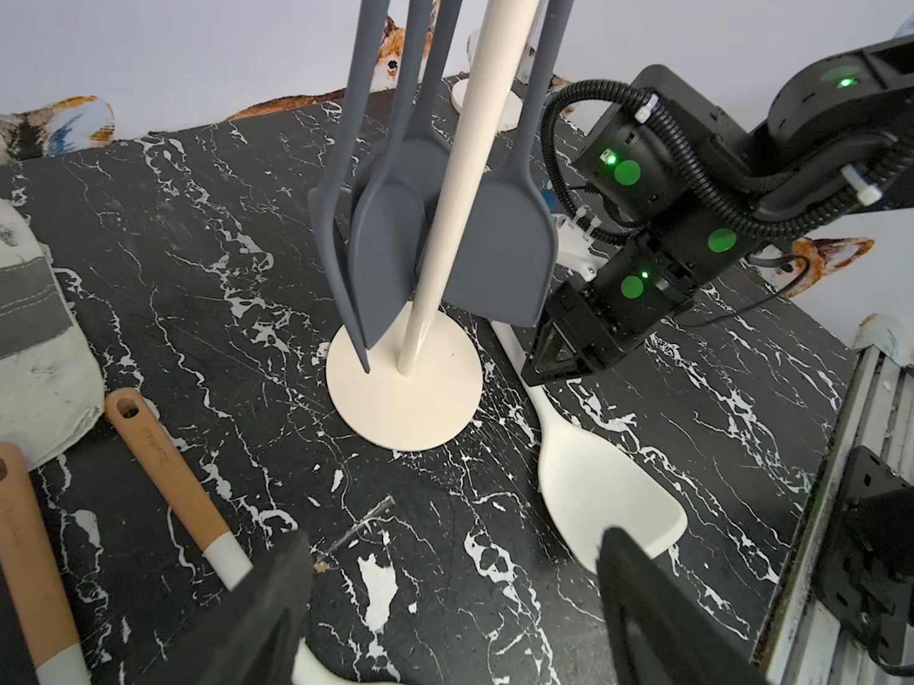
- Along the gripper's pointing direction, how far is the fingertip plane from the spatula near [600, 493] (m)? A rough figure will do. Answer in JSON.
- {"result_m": 0.17}
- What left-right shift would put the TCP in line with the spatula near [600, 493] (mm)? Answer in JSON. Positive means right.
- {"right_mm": 114}
